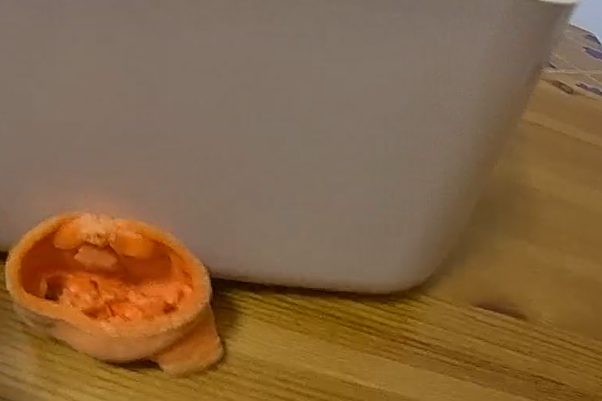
Check whether the width of the orange cloth is under 0.087 m. Reply YES or NO. YES
What's the distance from my viewpoint to the orange cloth? [m] Leave out the unit. 0.173
